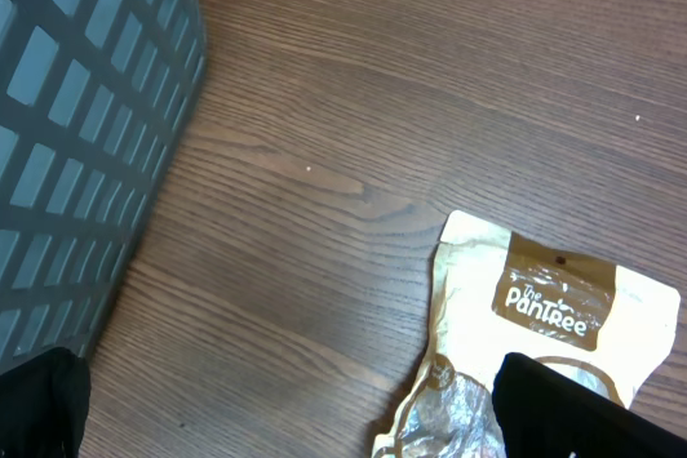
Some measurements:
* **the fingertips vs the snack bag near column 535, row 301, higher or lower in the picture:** lower
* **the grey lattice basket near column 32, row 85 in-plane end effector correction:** 9.1 cm left and 5.1 cm up
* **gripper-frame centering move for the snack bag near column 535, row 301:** 16.7 cm right and 9.3 cm down
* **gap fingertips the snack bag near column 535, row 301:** 24.5 cm
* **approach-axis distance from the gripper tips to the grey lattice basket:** 8.8 cm
